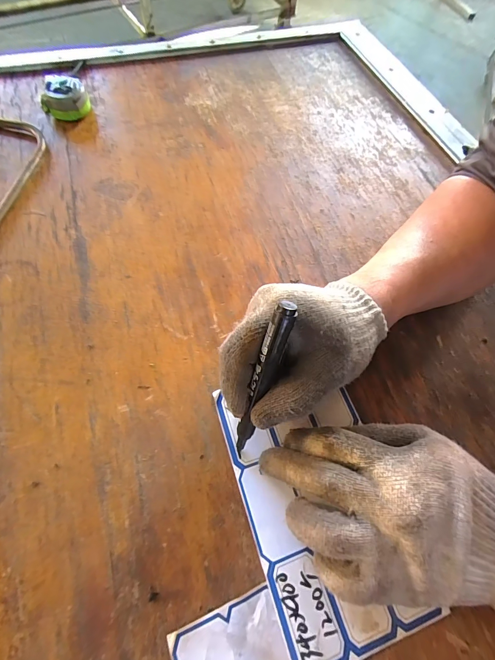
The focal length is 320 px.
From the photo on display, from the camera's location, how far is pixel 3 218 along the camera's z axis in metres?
0.369

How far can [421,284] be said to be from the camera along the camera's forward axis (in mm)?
284

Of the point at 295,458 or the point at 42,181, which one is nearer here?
the point at 295,458

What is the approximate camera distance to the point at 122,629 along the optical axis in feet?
0.715

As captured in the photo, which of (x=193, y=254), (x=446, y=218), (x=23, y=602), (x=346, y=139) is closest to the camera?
(x=23, y=602)

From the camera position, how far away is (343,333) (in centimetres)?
22.9

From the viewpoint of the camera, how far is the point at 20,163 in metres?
0.406

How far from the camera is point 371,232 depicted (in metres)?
0.391

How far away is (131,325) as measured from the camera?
321mm

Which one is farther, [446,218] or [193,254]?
[193,254]

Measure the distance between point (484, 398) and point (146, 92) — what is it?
60.4 centimetres

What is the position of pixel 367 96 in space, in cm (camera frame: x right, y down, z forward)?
(19.3, -37.5, 51.9)

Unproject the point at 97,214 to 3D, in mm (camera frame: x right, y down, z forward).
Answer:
(-178, -138, 384)

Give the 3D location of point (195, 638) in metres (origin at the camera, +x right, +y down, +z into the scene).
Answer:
(-0.035, 0.206, 0.216)

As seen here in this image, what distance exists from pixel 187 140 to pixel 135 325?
0.294m

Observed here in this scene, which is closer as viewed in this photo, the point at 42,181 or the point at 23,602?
the point at 23,602

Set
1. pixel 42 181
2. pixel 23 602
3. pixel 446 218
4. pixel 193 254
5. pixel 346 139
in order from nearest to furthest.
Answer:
pixel 23 602, pixel 446 218, pixel 193 254, pixel 42 181, pixel 346 139

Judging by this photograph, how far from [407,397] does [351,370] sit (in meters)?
0.103

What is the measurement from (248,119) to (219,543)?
0.532 m

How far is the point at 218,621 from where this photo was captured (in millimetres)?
219

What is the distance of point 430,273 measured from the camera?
0.938 feet

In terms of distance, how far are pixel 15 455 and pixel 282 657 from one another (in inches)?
9.63

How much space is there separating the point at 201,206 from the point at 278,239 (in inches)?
4.11
